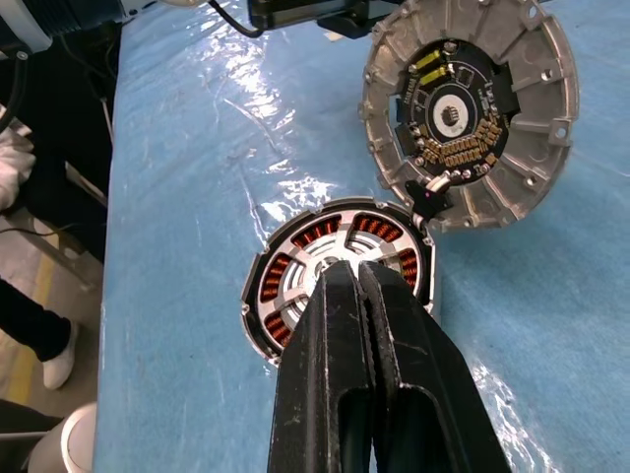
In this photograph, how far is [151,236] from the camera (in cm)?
30.2

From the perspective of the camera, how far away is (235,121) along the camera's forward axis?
37.0 cm

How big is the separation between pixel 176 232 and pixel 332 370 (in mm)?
255

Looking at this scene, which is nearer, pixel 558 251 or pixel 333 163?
pixel 558 251

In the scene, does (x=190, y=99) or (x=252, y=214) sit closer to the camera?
(x=252, y=214)

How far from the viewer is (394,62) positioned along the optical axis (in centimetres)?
16.0

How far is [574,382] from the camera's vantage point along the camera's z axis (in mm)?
148

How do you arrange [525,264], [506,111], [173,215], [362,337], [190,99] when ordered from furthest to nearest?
[190,99], [173,215], [525,264], [506,111], [362,337]

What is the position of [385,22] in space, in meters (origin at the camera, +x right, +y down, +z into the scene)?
(0.030, -0.085, 0.153)

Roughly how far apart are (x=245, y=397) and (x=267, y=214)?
0.401 ft

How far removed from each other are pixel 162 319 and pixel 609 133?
0.911 ft

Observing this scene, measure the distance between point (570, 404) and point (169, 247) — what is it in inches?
9.81

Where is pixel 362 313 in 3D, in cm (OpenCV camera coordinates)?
(1.0, 1.4, 7.5)

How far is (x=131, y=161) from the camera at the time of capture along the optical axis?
0.40m

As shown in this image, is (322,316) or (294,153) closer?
(322,316)

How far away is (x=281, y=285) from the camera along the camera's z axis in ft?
0.62

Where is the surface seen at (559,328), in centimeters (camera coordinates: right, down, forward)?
(10.4, 3.7, 16.1)

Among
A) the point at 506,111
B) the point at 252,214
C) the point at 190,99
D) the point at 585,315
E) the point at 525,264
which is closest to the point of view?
the point at 506,111

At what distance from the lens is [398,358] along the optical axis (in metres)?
0.06

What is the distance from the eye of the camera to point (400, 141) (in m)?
0.17

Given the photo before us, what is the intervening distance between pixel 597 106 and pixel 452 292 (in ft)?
0.48

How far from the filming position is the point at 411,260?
0.17 metres

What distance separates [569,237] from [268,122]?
0.825 feet
